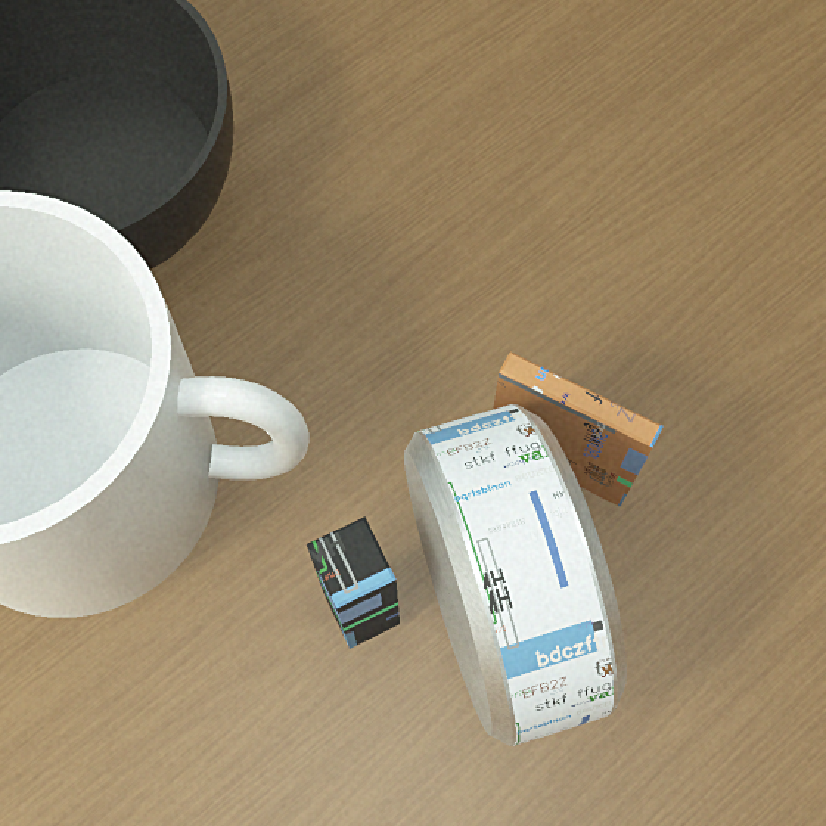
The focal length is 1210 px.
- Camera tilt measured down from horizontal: 69°
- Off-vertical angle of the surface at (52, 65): 24°
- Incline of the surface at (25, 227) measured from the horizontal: 90°
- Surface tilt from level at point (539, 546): 9°
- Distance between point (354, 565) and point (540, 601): 51mm
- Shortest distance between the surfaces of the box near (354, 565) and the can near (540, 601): 12mm
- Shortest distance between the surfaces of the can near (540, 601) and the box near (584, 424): 5mm
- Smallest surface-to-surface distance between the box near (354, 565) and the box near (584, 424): 54mm
